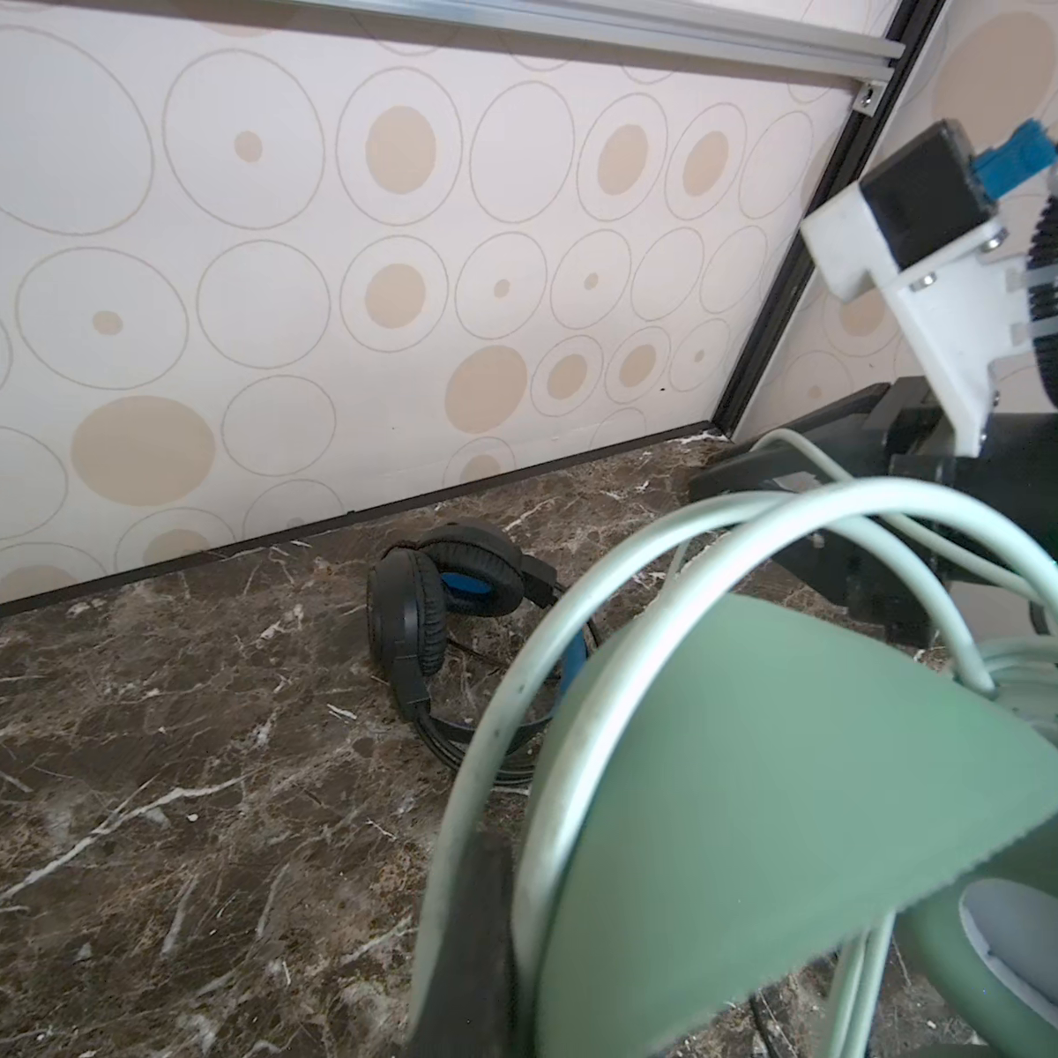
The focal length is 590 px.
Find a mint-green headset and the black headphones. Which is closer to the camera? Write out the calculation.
Mint-green headset: at (793, 799), depth: about 6.9 cm
Black headphones: at (465, 570), depth: about 50.2 cm
Depths: 6.9 < 50.2
Closer to the camera: mint-green headset
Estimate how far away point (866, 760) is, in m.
0.072
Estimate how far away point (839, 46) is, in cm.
57.1
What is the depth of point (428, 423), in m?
0.651
